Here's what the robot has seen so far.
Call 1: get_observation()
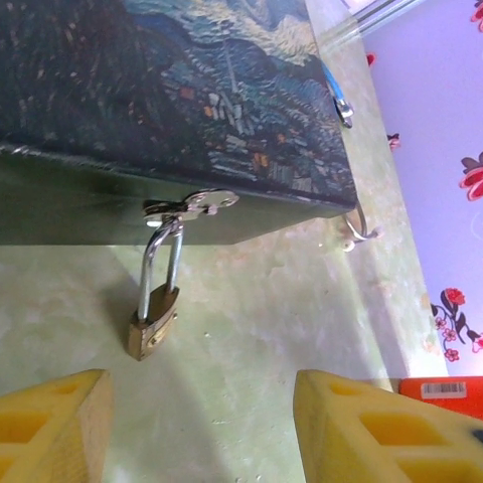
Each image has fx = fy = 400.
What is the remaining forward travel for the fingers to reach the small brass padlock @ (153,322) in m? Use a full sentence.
In the gripper's forward direction, the gap from the tips to the small brass padlock @ (153,322) measures 0.063 metres.
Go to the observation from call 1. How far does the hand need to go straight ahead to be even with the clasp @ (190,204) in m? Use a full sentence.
The clasp @ (190,204) lies ahead of the gripper tips, along the gripper axis, by 0.054 metres.
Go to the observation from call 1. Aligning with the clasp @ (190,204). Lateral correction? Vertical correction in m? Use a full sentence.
Lining up the fingers on the clasp @ (190,204) means moving them 0.005 metres to the left and 0.018 metres up.
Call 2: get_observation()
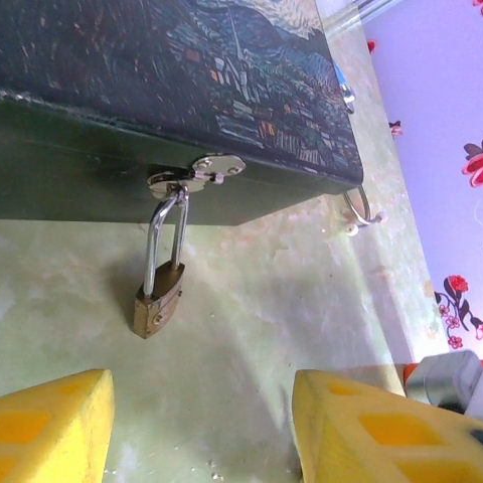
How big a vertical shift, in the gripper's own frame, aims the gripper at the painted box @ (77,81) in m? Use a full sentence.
The TCP, moving up or down in the tool frame to center on the painted box @ (77,81), needs to go 0.061 metres up.
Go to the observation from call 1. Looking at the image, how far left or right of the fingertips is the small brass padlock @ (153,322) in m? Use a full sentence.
Lining my fingers up with the small brass padlock @ (153,322) takes a sideways move of 0.022 metres to the left.
